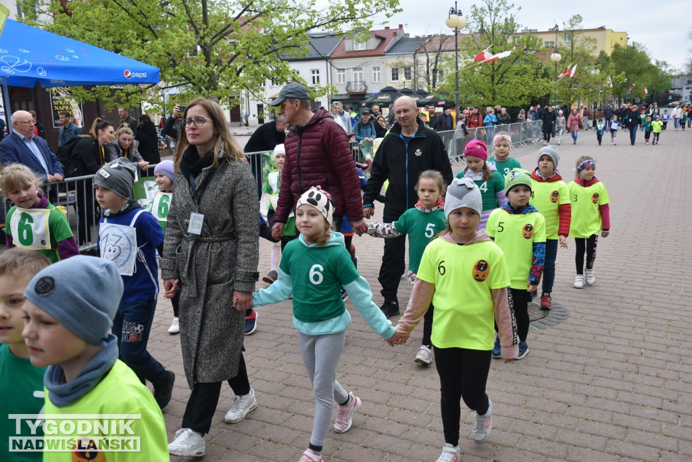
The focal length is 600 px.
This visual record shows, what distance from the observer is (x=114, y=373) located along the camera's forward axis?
2018mm

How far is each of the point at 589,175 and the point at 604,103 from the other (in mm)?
77174

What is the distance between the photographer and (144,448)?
1951mm

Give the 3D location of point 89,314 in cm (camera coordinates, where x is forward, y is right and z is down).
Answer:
(195, -84, 27)

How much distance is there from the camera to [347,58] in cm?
7712

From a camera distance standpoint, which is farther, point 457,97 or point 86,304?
point 457,97

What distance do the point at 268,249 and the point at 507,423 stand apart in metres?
6.54

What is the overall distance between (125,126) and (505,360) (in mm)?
8487

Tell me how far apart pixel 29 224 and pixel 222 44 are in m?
10.7

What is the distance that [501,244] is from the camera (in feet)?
17.7

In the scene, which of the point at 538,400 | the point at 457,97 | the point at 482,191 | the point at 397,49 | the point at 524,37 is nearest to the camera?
the point at 538,400

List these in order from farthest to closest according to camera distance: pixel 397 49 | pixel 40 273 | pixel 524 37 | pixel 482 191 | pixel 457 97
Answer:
1. pixel 397 49
2. pixel 524 37
3. pixel 457 97
4. pixel 482 191
5. pixel 40 273

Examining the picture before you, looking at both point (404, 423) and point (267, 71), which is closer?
point (404, 423)

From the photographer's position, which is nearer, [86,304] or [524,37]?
[86,304]

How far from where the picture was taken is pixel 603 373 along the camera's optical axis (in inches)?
196

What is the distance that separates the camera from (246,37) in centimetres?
1341

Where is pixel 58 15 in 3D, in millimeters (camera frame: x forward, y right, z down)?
(14547, -7030, -5270)

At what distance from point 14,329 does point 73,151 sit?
824cm

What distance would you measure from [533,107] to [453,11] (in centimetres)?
2134

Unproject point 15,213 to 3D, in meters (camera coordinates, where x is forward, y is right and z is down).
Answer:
(4.64, -2.58, -0.14)

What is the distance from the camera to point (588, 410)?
4340 mm

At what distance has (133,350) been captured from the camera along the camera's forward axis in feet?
13.3

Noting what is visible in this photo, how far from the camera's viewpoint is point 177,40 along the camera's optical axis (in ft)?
41.2
